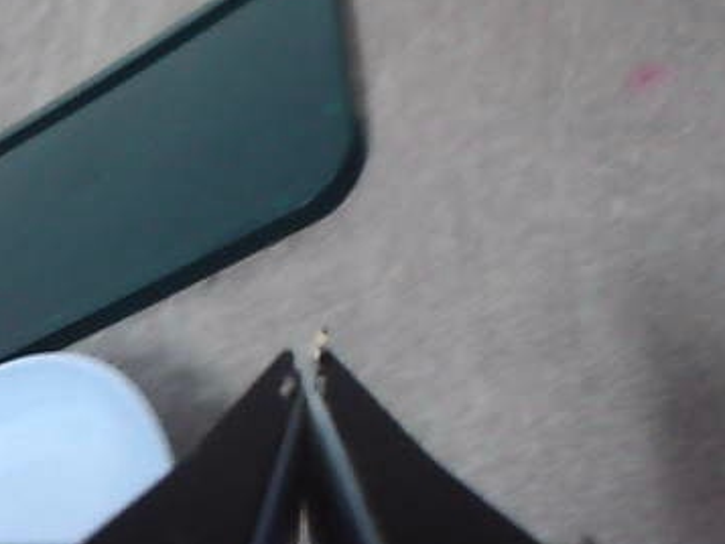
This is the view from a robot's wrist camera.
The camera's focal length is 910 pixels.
### Does the spot at pixel (x=502, y=358) fall at a range of less than 18 centimeters from the camera? (Y/N)
N

### Compute the depth of the spot at pixel (x=27, y=283) in camera coordinates. (in centimeters)
Estimated at 38.2 centimeters.

### what depth is the spot at pixel (x=484, y=289) at
(in centimeters)
About 25.9 centimeters from the camera.

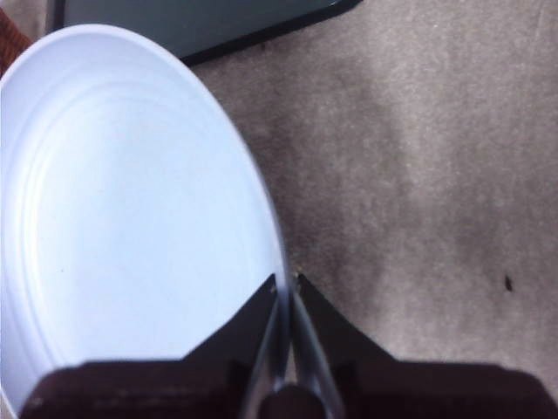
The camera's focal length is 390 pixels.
### Does the spot at pixel (x=11, y=117) fall at a range of less than 34 centimeters from the camera? (Y/N)
Y

### Compute the depth of the spot at pixel (x=112, y=276) in camera coordinates. (in centimeters)
Estimated at 19.1 centimeters.

### what depth is the spot at pixel (x=235, y=359) at
(in centimeters)
About 7.9 centimeters from the camera.

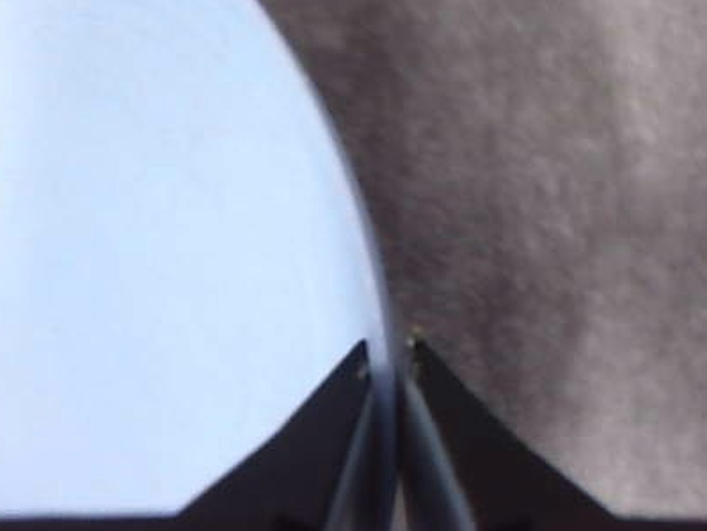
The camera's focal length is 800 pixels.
### Does the spot at pixel (x=654, y=288) fall at a range of less than 7.1 centimeters from the camera? (Y/N)
N

### Compute the depth of the spot at pixel (x=594, y=162) in camera coordinates. (in centimeters)
Estimated at 16.7 centimeters.

### what depth is the spot at pixel (x=20, y=505) at
(in centimeters)
About 20.5 centimeters from the camera.

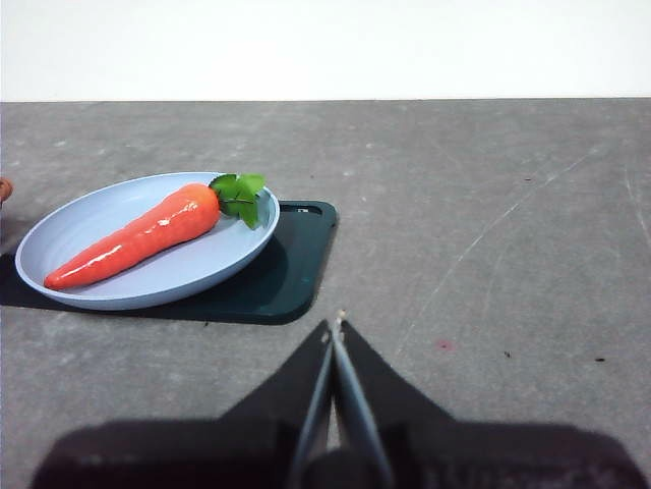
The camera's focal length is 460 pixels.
### Does the spot at pixel (x=106, y=116) fall at a range of less than 30 centimeters from the camera? (Y/N)
N

### Compute the depth of the spot at pixel (x=37, y=47) in camera coordinates. (in centimeters)
Estimated at 75.9 centimeters.

### what depth is the spot at pixel (x=40, y=50) at
(in centimeters)
About 76.2 centimeters from the camera.

